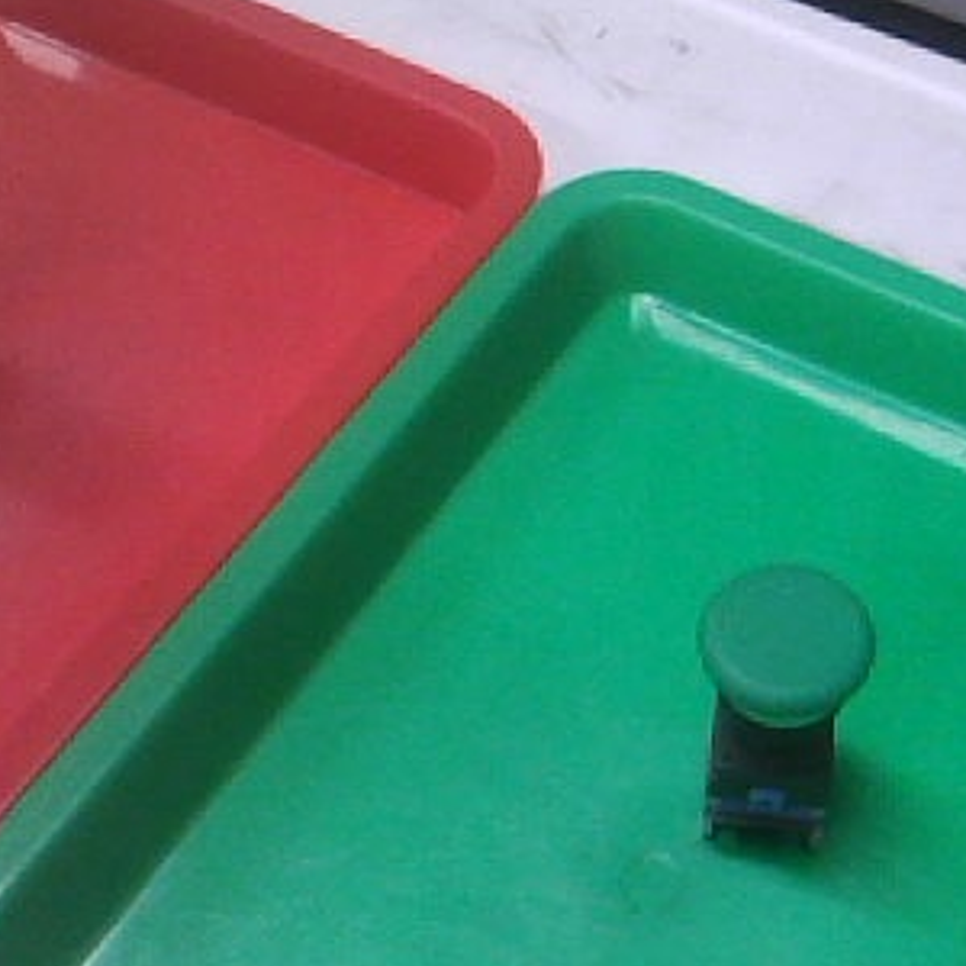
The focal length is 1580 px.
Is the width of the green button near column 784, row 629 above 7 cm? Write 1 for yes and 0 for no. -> 0
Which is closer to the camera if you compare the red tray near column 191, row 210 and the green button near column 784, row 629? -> Pretty sure it's the green button.
